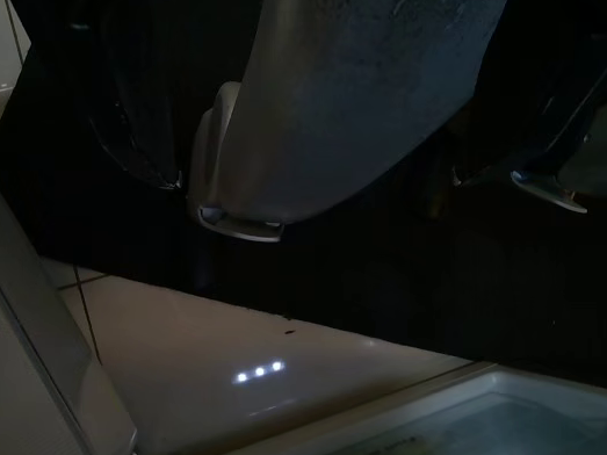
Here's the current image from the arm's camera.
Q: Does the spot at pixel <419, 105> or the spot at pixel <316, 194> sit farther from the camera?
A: The spot at pixel <316, 194>.
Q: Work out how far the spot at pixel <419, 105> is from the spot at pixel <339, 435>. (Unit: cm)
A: 49.2 cm.
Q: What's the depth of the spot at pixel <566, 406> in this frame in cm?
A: 48.5 cm.
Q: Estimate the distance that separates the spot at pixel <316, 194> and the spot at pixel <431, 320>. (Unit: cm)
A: 49.8 cm.
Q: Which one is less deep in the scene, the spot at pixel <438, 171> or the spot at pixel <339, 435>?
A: The spot at pixel <339, 435>.
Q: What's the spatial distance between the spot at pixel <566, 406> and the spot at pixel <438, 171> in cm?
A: 34.1 cm.
